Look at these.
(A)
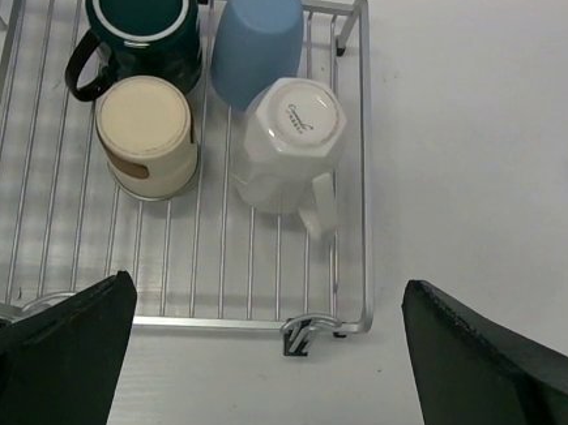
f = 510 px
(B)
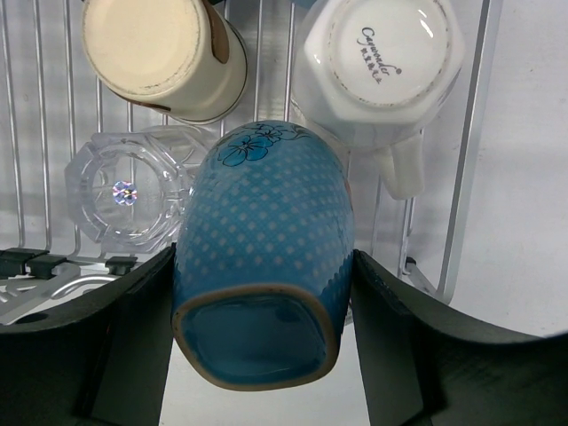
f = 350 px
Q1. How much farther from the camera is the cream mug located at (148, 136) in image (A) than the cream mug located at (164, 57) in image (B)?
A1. 18.7 centimetres.

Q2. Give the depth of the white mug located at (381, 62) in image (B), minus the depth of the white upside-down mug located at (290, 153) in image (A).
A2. -20.6 centimetres.

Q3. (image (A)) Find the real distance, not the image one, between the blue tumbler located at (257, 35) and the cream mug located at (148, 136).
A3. 10.7 centimetres.

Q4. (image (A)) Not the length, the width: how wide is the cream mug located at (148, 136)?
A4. 6.1 centimetres.

